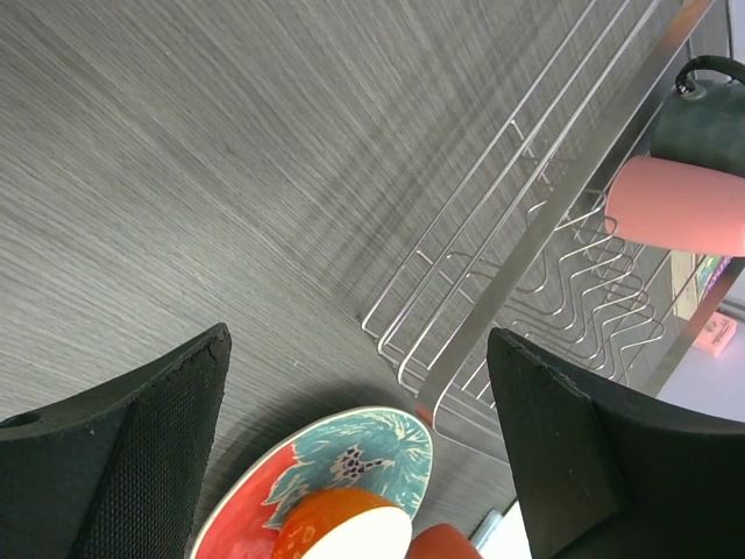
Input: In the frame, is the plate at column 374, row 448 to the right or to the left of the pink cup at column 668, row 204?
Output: Left
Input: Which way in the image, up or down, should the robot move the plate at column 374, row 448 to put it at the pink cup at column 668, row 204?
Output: Up
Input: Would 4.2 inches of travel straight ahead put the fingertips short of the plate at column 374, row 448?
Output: No
